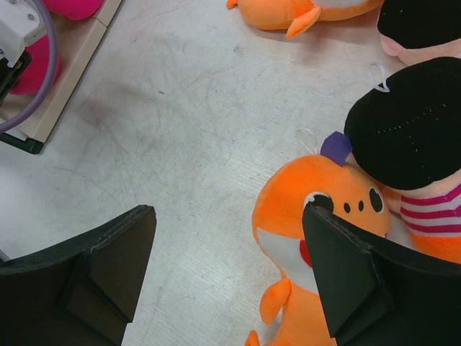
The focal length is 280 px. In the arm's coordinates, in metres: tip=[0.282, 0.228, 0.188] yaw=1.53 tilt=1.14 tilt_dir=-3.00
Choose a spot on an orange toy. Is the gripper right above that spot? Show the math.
Orange toy: at (295, 16)
Where the gripper would land: (267, 220)
Gap right in the image ≈ 0.029 m
Gap up in the image ≈ 0.237 m
Image right, in the arm's axes = (cos(yaw), sin(yaw)) = (cos(1.53), sin(1.53)) = (0.041, 0.999)
Image up, in the arm's axes = (-sin(yaw), cos(yaw)) = (-0.999, 0.041)
Move = gap right × image right + gap up × image up = 0.029 × (0.041, 0.999) + 0.237 × (-0.999, 0.041) = (-0.236, 0.039) m
New position = tip + move = (0.282, 0.228) + (-0.236, 0.039) = (0.046, 0.267) m
Length of the move = √((-0.236)² + 0.039²) = 0.239 m
Lined up (within 0.02 m)? 0.239 ≥ 0.02, so no
